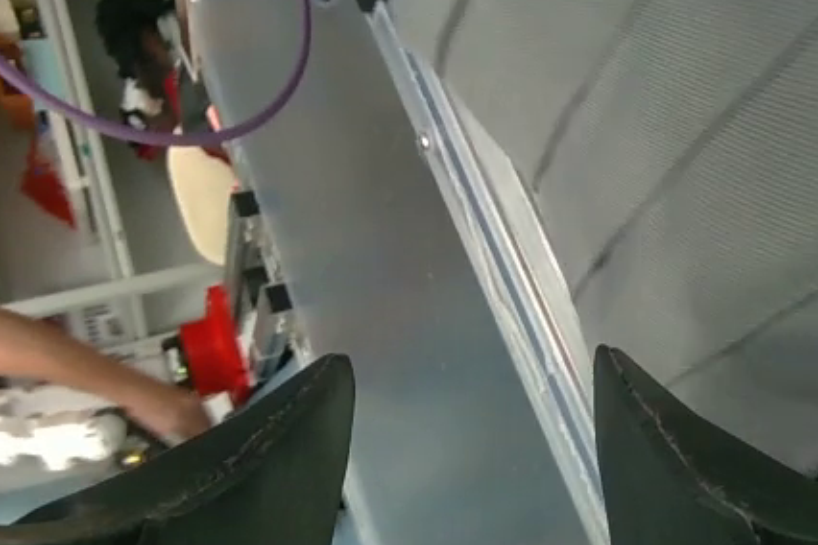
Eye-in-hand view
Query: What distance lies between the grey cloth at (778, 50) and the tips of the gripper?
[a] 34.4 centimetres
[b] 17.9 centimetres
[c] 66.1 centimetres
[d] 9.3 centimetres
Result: [d] 9.3 centimetres
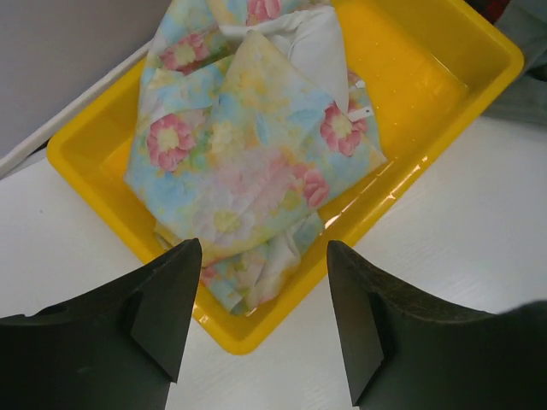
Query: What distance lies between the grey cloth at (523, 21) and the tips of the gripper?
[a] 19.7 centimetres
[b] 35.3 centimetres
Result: [b] 35.3 centimetres
